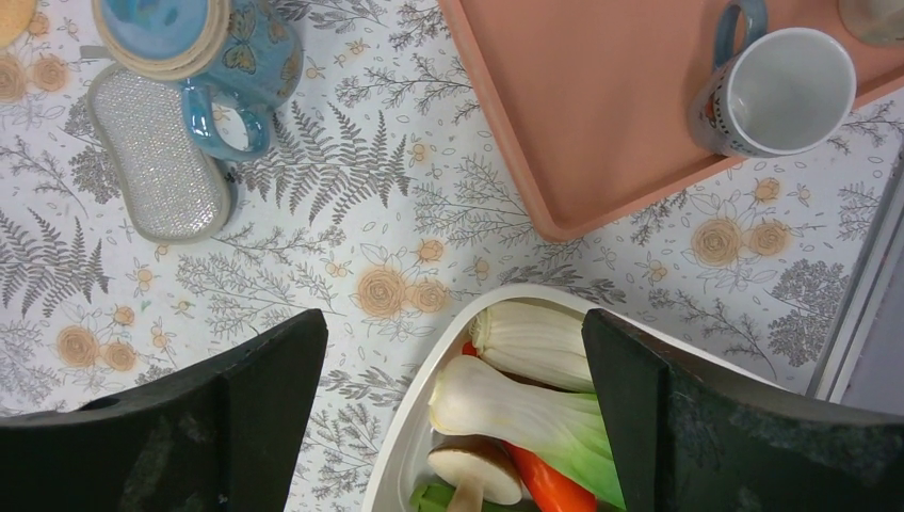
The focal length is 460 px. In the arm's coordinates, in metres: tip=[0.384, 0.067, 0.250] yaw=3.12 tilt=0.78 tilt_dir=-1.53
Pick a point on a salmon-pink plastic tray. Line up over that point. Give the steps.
Salmon-pink plastic tray: at (588, 68)
Going straight down, the gripper lands at: (474, 255)
Gap right in the picture ≈ 0.088 m
Gap up in the picture ≈ 0.143 m
Picture right, in the arm's axes = (cos(yaw), sin(yaw)) = (cos(3.12), sin(3.12)) = (-1.000, 0.022)
Picture up, in the arm's axes = (-sin(yaw), cos(yaw)) = (-0.022, -1.000)
Move = gap right · picture right + gap up · picture up = 0.088 · (-1.000, 0.022) + 0.143 · (-0.022, -1.000) = (-0.091, -0.141) m
New position = tip + move = (0.384, 0.067) + (-0.091, -0.141) = (0.293, -0.074) m
Distance to move = √((-0.091)² + (-0.141)²) = 0.168 m
Already lined up (within 0.02 m)? 0.168 ≥ 0.02, so no
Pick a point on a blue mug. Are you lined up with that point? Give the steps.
Blue mug: at (218, 47)
Going straight down, the gripper lands at: (474, 255)
Gap right in the picture ≈ -0.145 m
Gap up in the picture ≈ 0.133 m
Picture right, in the arm's axes = (cos(yaw), sin(yaw)) = (cos(3.12), sin(3.12)) = (-1.000, 0.022)
Picture up, in the arm's axes = (-sin(yaw), cos(yaw)) = (-0.022, -1.000)
Move = gap right · picture right + gap up · picture up = -0.145 · (-1.000, 0.022) + 0.133 · (-0.022, -1.000) = (0.142, -0.136) m
New position = tip + move = (0.384, 0.067) + (0.142, -0.136) = (0.526, -0.069) m
Distance to move = √(0.142² + (-0.136)²) = 0.197 m
Lined up (within 0.02 m)? 0.197 ≥ 0.02, so no
